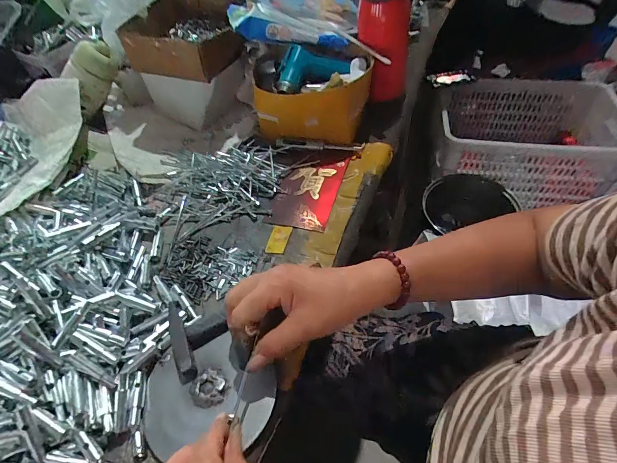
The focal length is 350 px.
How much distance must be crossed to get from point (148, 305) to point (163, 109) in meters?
0.438

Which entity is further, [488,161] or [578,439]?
[488,161]

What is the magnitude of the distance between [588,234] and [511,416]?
0.525 ft

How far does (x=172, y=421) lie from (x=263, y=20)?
52.3 cm

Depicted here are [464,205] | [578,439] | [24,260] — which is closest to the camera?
[578,439]

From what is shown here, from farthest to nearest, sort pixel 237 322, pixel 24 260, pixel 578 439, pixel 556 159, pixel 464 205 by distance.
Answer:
pixel 464 205 > pixel 556 159 > pixel 24 260 > pixel 237 322 > pixel 578 439

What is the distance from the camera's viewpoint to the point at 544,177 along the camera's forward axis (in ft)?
3.646

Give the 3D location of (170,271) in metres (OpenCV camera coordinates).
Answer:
(-0.170, 0.050, 0.429)

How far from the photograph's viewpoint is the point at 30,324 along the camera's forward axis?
326 mm

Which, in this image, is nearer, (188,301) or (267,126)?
(188,301)

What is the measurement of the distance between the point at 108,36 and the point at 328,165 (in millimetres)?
435

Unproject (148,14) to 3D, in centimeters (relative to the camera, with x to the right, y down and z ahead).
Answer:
(-27.8, -37.5, 60.4)

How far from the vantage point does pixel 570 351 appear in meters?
0.270

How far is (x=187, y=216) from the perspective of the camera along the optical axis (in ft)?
1.608

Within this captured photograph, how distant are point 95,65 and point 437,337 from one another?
694mm

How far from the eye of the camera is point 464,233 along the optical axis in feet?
1.205

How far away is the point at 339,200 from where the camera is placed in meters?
0.475

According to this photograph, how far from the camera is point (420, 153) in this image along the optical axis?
1140 millimetres

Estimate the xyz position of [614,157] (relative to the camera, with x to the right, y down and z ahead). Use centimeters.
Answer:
(88.0, -21.3, 100.0)

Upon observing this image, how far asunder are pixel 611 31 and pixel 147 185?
201.3 centimetres

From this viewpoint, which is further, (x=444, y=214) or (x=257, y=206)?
(x=444, y=214)

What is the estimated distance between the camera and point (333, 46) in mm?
558

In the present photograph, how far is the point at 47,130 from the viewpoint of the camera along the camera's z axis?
2.007 ft
